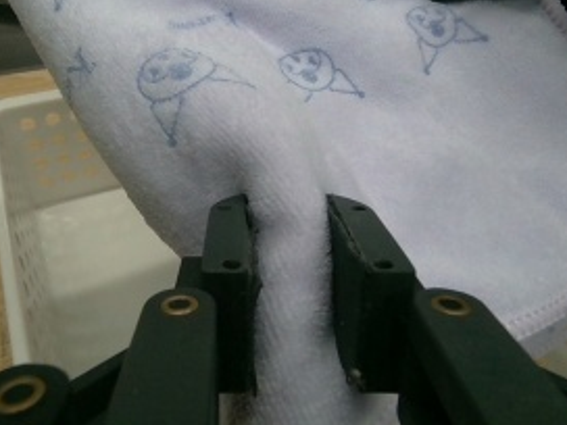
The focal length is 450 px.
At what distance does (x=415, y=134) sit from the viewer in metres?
0.137

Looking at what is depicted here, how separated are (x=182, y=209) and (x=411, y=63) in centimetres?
9.5

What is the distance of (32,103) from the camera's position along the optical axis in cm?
25.7

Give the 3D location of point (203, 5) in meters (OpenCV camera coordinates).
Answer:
(-0.024, -0.062, 0.132)

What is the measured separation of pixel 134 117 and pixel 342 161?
0.174 ft

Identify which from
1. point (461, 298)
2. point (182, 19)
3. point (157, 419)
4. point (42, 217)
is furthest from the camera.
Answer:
point (42, 217)

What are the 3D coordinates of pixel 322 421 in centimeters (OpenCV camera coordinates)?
(0.7, 4.0, 8.6)

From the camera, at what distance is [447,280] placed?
116mm

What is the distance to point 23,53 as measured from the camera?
1.400 m

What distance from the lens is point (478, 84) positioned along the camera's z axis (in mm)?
157

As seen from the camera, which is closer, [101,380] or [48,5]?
[101,380]

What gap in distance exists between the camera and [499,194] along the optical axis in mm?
137

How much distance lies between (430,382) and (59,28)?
0.118m

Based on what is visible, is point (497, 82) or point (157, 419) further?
point (497, 82)

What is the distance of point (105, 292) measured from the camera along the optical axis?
268 mm

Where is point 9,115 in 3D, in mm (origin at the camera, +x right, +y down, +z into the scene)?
(-163, -58, 251)

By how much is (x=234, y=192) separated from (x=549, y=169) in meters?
0.106

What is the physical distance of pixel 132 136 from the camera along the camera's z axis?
3.88 inches

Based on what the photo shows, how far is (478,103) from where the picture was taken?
15.3 centimetres

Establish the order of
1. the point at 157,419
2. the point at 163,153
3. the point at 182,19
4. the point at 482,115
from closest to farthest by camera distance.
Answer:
the point at 157,419, the point at 163,153, the point at 182,19, the point at 482,115

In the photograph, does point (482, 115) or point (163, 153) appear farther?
point (482, 115)

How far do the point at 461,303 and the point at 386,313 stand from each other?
0.012 m

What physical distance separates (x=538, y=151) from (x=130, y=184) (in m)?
0.127
